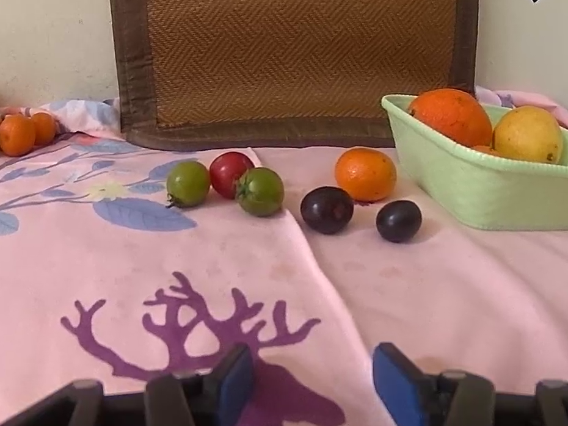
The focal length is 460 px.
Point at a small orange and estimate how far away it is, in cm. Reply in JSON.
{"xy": [364, 174], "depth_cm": 28.5}
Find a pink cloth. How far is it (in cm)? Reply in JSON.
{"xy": [2, 281], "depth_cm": 18.6}
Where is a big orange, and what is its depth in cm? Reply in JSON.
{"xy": [449, 110], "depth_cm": 32.9}
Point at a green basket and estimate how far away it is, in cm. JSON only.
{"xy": [490, 193], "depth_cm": 25.9}
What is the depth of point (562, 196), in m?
0.27
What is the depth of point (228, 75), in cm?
42.3
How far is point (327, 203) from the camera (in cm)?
24.8
